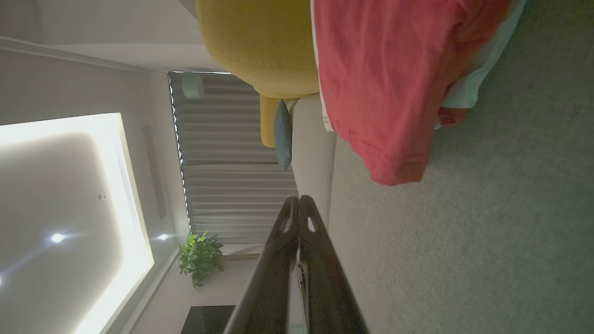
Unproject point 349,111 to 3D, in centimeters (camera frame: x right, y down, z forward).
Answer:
(3.9, -5.6, 17.2)

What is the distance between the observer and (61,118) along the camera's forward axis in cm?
200.5

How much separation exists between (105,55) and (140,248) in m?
2.24

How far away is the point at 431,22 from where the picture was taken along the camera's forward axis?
0.09 meters

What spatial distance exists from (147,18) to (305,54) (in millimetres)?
1716

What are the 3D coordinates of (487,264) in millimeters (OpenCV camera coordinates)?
(109, 45, 127)

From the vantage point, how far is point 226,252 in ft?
13.67

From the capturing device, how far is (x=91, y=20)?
1.50 m

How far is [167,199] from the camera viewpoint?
3925 millimetres

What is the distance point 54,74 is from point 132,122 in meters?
1.11

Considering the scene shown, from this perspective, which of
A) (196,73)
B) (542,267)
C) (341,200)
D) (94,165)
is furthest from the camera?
(196,73)

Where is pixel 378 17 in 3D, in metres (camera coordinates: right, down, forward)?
(0.048, -0.099, 0.132)

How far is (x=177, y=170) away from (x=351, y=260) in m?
4.07

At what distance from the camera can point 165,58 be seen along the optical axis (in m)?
2.23

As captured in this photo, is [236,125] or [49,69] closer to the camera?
[49,69]

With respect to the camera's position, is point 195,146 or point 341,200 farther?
point 195,146

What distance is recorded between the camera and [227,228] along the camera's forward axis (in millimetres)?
4376

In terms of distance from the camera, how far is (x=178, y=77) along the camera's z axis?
345.1 cm

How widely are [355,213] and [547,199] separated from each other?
8.23 inches

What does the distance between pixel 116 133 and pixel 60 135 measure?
2.119ft

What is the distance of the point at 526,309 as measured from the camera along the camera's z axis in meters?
0.11

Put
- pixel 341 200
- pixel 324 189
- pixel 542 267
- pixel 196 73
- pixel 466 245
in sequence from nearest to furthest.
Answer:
1. pixel 542 267
2. pixel 466 245
3. pixel 341 200
4. pixel 324 189
5. pixel 196 73

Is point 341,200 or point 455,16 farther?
point 341,200
